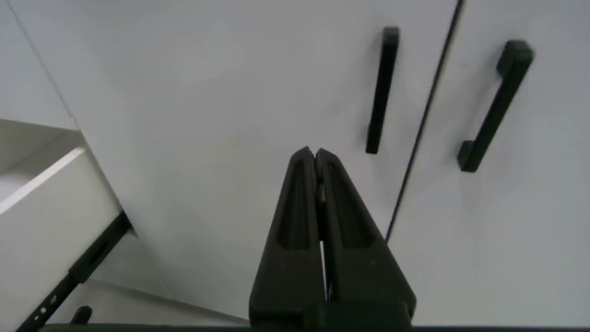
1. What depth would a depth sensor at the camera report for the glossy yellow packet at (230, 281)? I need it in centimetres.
I don't see a glossy yellow packet.
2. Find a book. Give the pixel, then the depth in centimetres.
The camera can't see the book from here.
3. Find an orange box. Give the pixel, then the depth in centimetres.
This photo doesn't show any orange box.
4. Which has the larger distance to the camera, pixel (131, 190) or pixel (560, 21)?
Pixel (131, 190) is more distant.
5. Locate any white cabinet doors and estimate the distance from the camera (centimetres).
(276, 101), 28.6 centimeters
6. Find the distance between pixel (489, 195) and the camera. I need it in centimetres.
Its depth is about 30.6 centimeters.
